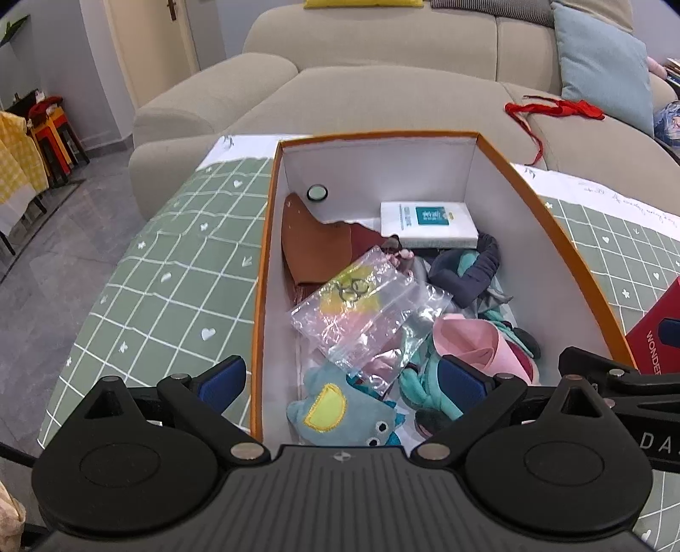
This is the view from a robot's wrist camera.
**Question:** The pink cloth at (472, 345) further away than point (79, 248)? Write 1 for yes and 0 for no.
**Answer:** 0

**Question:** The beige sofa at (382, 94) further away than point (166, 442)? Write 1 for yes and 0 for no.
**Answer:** 1

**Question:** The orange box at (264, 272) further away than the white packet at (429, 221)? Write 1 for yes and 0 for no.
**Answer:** 0

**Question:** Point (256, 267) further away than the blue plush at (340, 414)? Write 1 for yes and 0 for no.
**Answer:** 1

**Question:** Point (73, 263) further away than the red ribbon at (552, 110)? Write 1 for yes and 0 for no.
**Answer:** 1

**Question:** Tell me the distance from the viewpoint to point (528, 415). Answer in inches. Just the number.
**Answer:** 3.3

